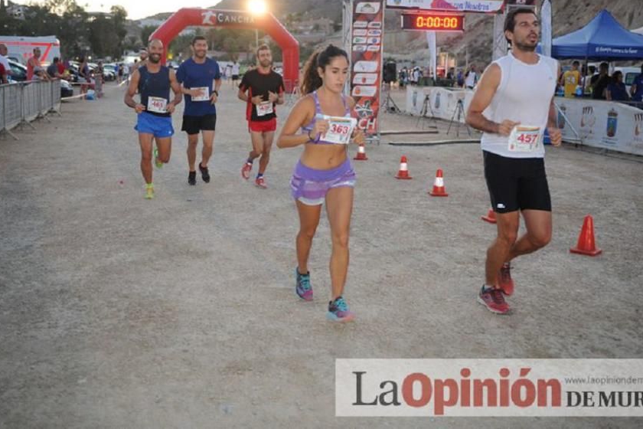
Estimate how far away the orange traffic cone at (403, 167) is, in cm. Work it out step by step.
Endpoints: (401, 156), (406, 179)
Real size ≈ 40.0 cm
Size in pixels = sqrt((406 - 401)^2 + (179 - 156)^2) = 24 px
Focal length ≈ 580 px
Distance = focal length * real size / size in pixels = 580 * 40.0 / 24 = 966.7 cm
